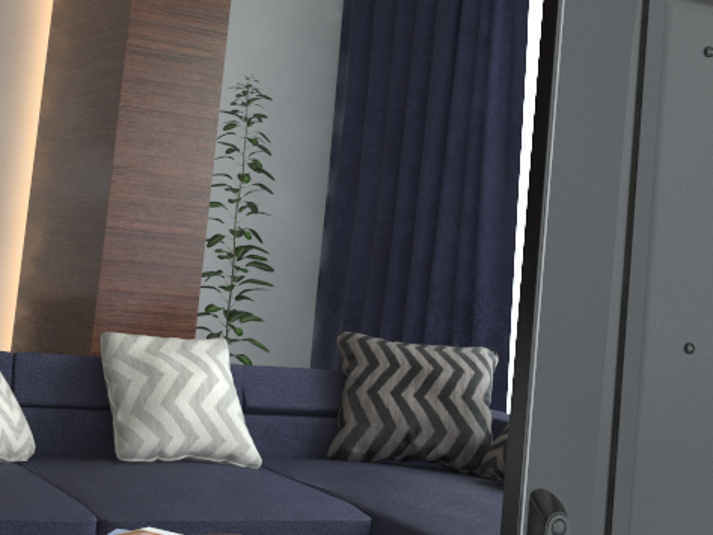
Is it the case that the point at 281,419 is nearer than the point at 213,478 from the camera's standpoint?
No

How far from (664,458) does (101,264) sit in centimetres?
459

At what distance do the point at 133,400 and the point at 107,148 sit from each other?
155 cm

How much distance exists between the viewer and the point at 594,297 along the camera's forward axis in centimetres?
94

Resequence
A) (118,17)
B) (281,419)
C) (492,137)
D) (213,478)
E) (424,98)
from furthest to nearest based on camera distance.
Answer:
(424,98)
(492,137)
(118,17)
(281,419)
(213,478)

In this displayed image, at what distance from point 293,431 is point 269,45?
9.07ft

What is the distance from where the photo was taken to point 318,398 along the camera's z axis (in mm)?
4839

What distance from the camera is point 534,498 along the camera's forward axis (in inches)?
37.0

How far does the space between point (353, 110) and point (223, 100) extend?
2.25ft

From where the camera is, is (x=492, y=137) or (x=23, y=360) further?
(x=492, y=137)

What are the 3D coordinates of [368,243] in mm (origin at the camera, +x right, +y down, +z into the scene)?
(59, -125, 6753)

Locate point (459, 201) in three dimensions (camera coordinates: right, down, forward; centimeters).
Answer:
(47, -31, 613)

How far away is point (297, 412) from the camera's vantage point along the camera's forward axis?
4.79 meters

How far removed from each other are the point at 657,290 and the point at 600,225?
6cm

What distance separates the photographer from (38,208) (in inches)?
242

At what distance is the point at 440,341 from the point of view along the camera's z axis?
243 inches

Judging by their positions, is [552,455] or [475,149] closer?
[552,455]

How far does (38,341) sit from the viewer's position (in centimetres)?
595

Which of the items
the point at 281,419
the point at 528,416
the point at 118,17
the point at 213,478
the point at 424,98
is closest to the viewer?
the point at 528,416

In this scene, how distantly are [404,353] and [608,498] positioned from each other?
3904 mm

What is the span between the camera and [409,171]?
644 centimetres

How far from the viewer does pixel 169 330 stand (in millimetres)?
5565

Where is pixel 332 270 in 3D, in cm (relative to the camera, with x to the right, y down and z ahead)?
(-13, 1, 700)
